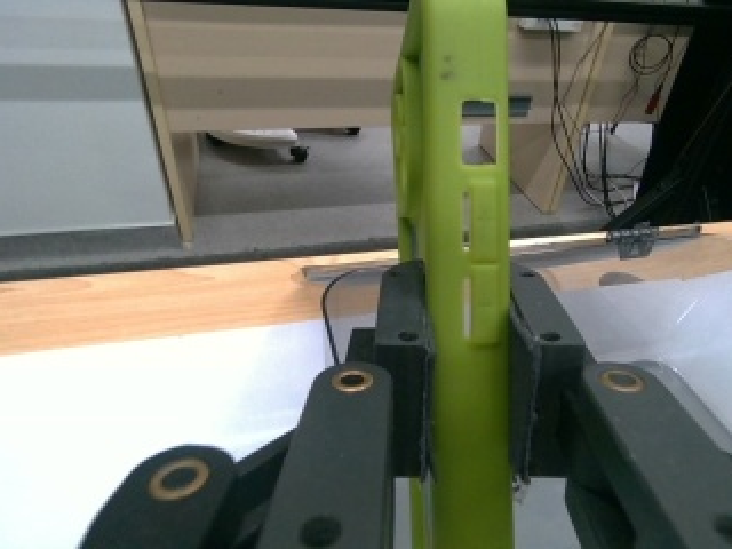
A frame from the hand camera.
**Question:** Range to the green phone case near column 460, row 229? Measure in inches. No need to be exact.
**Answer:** Around 3 inches.

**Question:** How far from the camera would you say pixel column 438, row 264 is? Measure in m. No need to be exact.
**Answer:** 0.09 meters or so.

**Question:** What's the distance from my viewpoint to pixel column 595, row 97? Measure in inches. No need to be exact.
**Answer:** Approximately 56 inches.

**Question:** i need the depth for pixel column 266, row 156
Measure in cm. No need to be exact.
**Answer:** 193 centimeters, roughly.

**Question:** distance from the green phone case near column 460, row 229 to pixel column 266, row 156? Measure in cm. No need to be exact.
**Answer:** roughly 193 centimeters

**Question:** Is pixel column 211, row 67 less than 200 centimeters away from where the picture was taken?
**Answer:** Yes.

